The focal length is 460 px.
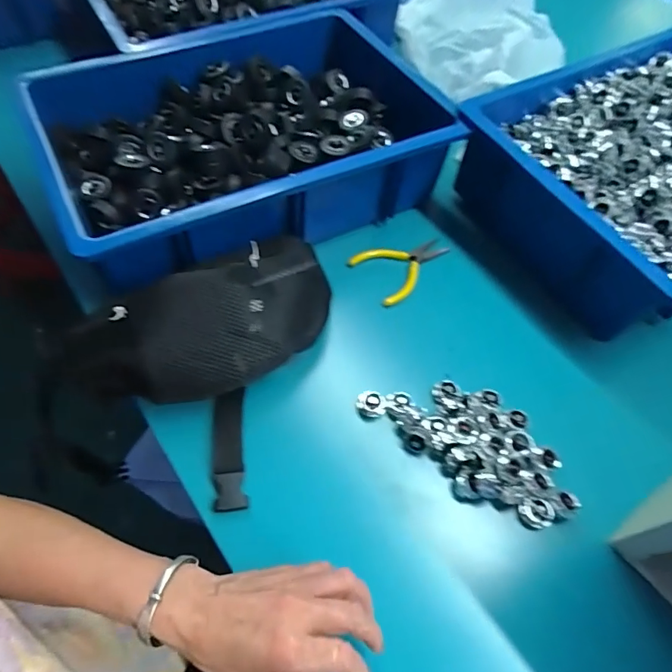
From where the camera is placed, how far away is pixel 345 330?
0.630 m

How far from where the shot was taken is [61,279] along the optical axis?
1.604 m

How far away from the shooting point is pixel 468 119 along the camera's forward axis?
523 millimetres

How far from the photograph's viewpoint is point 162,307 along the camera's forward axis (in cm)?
39.2

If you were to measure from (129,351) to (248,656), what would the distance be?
250mm

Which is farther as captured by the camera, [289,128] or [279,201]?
[289,128]

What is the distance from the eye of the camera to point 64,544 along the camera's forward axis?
0.312 metres

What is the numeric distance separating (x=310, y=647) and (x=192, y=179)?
47.2cm

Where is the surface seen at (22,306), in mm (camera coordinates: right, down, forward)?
(-1220, -110, 1729)

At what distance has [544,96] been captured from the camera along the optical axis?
24.22 inches

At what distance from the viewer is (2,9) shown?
0.715 m

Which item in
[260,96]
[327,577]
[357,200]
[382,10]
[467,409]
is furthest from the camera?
[382,10]

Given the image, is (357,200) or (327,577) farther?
(357,200)

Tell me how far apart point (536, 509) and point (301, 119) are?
1.737 feet

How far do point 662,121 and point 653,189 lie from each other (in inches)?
3.80

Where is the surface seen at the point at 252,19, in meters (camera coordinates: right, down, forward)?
(-0.114, -0.418, 0.633)

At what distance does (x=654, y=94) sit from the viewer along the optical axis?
0.589 m

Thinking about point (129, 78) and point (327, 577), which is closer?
point (327, 577)

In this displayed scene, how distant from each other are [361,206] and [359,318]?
0.468ft

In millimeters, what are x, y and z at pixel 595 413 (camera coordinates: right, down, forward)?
(304, 94, 557)

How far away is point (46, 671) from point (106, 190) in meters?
0.460

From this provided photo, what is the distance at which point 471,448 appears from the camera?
0.422 m

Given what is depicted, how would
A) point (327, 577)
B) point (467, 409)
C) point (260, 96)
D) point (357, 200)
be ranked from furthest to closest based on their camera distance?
1. point (260, 96)
2. point (357, 200)
3. point (467, 409)
4. point (327, 577)
